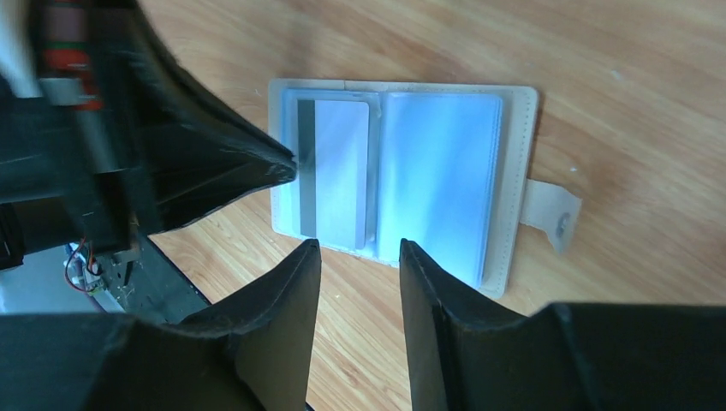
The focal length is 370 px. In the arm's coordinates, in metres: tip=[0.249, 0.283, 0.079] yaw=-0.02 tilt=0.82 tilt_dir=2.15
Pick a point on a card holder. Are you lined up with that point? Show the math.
Card holder: at (412, 150)
Where the gripper would land if lowered vertically: (408, 214)
Error right in the image ≈ 0.001 m
Error up in the image ≈ 0.035 m
Image right, in the arm's axes = (cos(yaw), sin(yaw)) = (cos(-0.02), sin(-0.02)) = (1.000, -0.020)
Image up, in the arm's axes = (-sin(yaw), cos(yaw)) = (0.020, 1.000)
Move = error right × image right + error up × image up = 0.001 × (1.000, -0.020) + 0.035 × (0.020, 1.000) = (0.002, 0.035) m
Goal = tip + move = (0.249, 0.283) + (0.002, 0.035) = (0.251, 0.318) m
Length of the move = √(0.002² + 0.035²) = 0.035 m
Lined up (within 0.02 m)? 0.035 ≥ 0.02, so no
